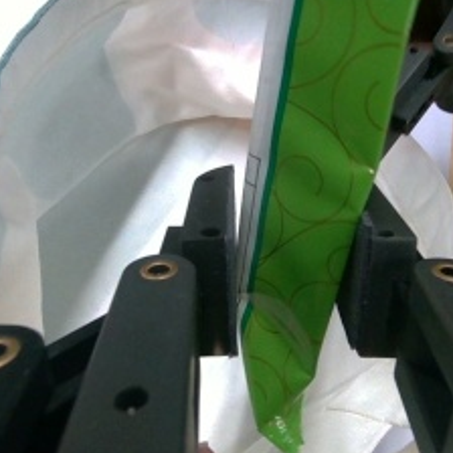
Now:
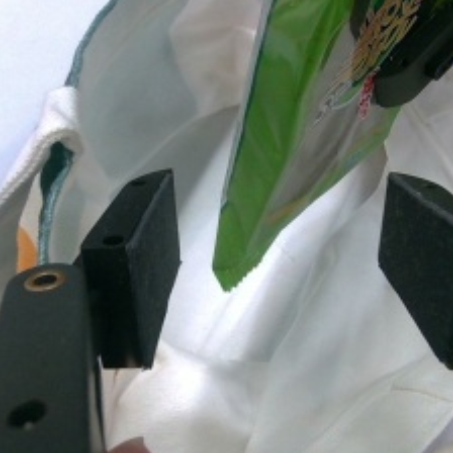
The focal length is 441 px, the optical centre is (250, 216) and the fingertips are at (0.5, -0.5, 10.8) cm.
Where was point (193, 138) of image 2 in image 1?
[131, 156]
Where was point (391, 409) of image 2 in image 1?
[325, 431]
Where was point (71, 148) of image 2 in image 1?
out of view
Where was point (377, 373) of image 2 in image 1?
[315, 391]
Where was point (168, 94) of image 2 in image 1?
[105, 110]
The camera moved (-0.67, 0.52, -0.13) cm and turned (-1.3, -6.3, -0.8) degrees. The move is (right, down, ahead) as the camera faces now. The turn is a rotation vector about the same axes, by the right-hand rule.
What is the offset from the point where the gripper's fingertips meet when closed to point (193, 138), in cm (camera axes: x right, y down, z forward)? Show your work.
Same point in image 1: (131, 156)
Lens distortion: small, but the point shifts too little to triangulate reliably
Depth by eye ≈ 30.1 cm
Right of the camera = (x - centre x) · depth / focal length = (193 - 250) · 30.1 / 441 = -3.9 cm
Down from the camera = (y - centre y) · depth / focal length = (138 - 216) · 30.1 / 441 = -5.3 cm
From the fingertips = (right, down, depth) - fingertips = (-3.9, -5.3, 30.1) - (0.5, -0.5, 10.8) = (-4.4, -4.8, 19.3) cm
Between the fingers? no
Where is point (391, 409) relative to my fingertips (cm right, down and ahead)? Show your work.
Same point in image 1: (325, 431)
Lens distortion: small
Corrected for the turn = (325, 431) rotated by (1.3, 6.3, 0.8) degrees = (372, 425)
Shift in x = 372 - 391 = -19 px
Pixels from centre = 372 - 250 = 122 px
Depth = (focal length · move right - pixels from centre · move ahead) / shift = (441 · (-0.67) - 122 · (-0.13)) / (-19) = (-295.47 - (-15.86)) / (-19) = -279.61 / (-19) = 14.7 cm
Right of the camera = (x - centre x) · depth / focal length = (391 - 250) · 14.7 / 441 = 4.7 cm
Down from the camera = (y - centre y) · depth / focal length = (409 - 216) · 14.7 / 441 = 6.4 cm
From the fingertips = (right, down, depth) - fingertips = (4.7, 6.4, 14.7) - (0.5, -0.5, 10.8) = (4.2, 6.9, 3.9) cm
Between the fingers? no
